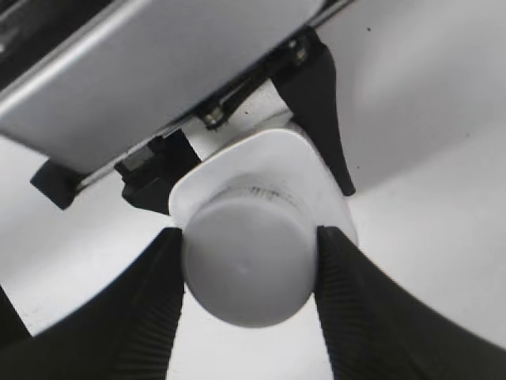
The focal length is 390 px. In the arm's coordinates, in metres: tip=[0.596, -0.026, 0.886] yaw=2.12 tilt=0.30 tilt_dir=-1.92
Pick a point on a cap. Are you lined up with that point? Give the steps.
Cap: at (247, 266)
Spot straight below the gripper: (251, 257)
Gap right in the picture ≈ 0.003 m
Gap up in the picture ≈ 0.007 m (as if seen from straight overhead; perspective puts the point's pixel below the landing spot)
Picture right, in the arm's axes = (cos(yaw), sin(yaw)) = (cos(2.12), sin(2.12)) = (-0.522, 0.853)
Picture up, in the arm's axes = (-sin(yaw), cos(yaw)) = (-0.853, -0.522)
Move = gap right * picture right + gap up * picture up = 0.003 * (-0.522, 0.853) + 0.007 * (-0.853, -0.522) = (-0.008, -0.001) m
New position = tip + move = (0.596, -0.026) + (-0.008, -0.001) = (0.588, -0.027) m
Length of the move = sqrt((-0.008)^2 + (-0.001)^2) = 0.008 m
Lined up (within 0.02 m)? 0.008 < 0.02, so yes
